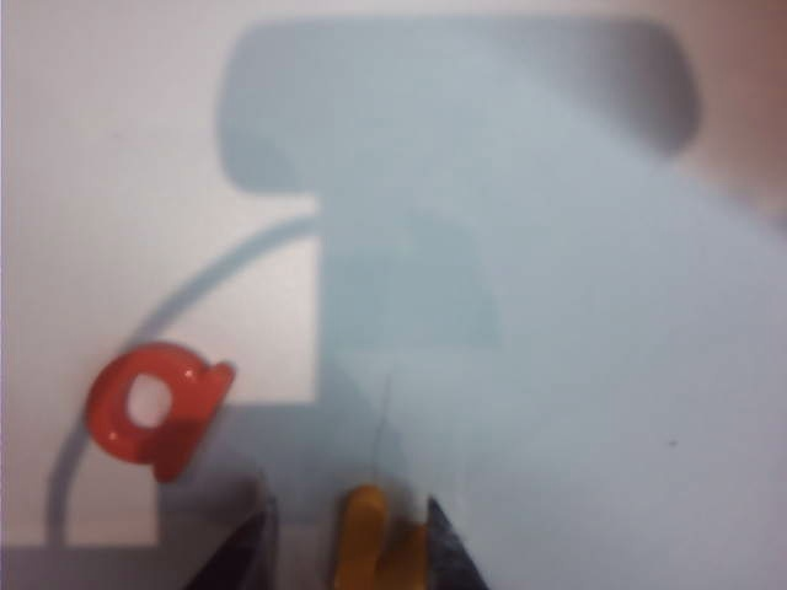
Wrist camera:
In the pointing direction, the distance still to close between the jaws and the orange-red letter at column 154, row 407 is 1.6 cm.
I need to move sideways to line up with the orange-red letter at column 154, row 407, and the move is 3.8 cm left.
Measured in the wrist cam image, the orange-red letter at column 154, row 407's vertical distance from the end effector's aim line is 0.8 cm up.
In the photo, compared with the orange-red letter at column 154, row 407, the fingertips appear lower.
